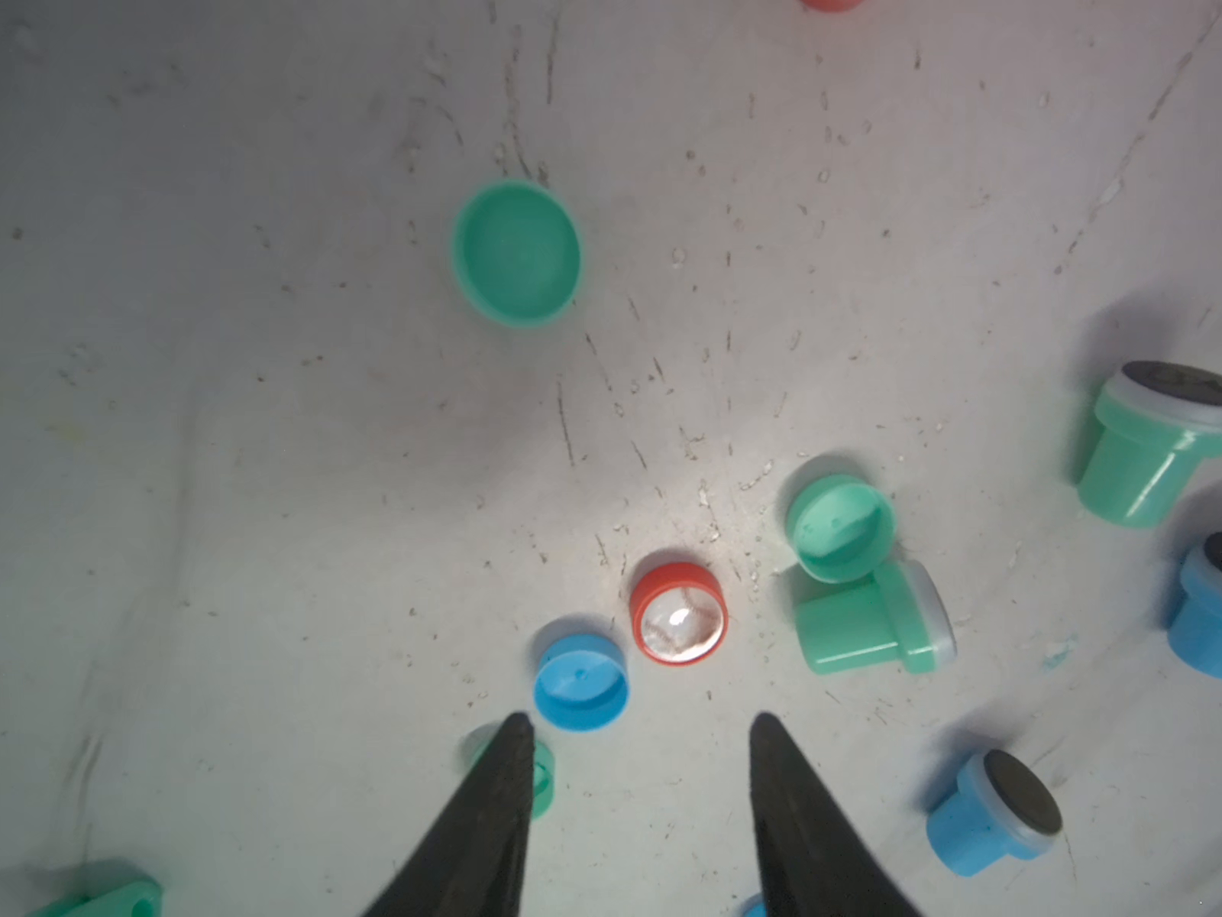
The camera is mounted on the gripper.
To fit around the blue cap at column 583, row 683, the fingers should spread three centimetres.
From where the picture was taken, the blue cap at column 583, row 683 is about fifteen centimetres away.
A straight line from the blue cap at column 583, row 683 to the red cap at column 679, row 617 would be four centimetres long.
